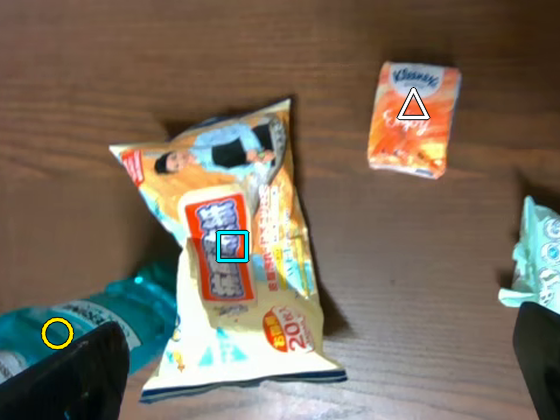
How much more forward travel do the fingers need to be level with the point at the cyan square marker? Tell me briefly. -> 15.6 centimeters ahead.
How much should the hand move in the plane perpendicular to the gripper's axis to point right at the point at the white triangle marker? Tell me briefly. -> Just 6.9 centimeters to the right and 3.0 centimeters up.
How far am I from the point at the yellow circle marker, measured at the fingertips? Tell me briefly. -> Distance is 17.1 centimeters.
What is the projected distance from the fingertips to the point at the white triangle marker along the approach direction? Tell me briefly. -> About 19.2 centimeters.
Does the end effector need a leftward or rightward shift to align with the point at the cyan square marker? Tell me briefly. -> Left, as far as I can tell.
